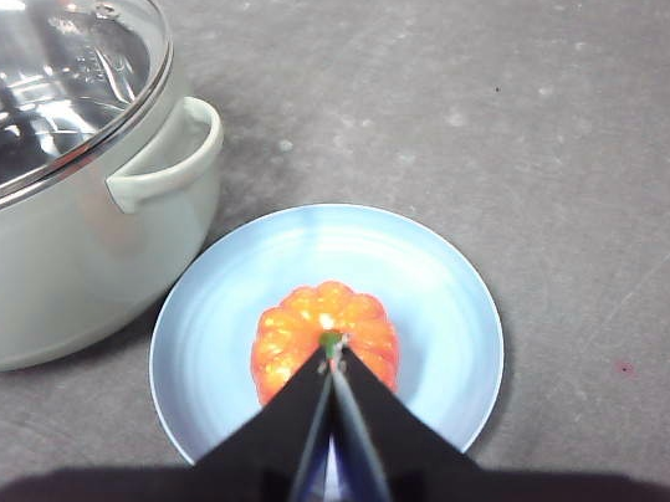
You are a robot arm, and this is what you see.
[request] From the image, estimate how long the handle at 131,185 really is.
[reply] About 71 millimeters.
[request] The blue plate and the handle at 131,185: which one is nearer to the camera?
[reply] The handle.
